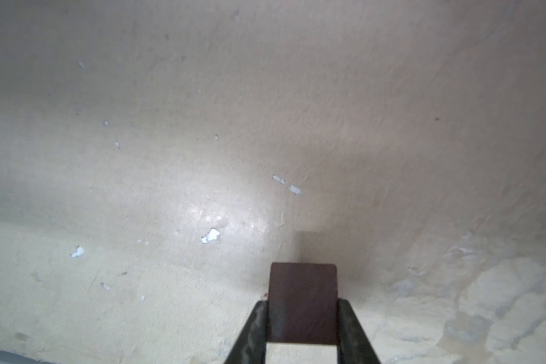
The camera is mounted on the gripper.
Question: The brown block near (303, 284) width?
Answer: Around 2.9 cm.

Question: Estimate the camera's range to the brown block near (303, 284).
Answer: Around 9.5 cm.

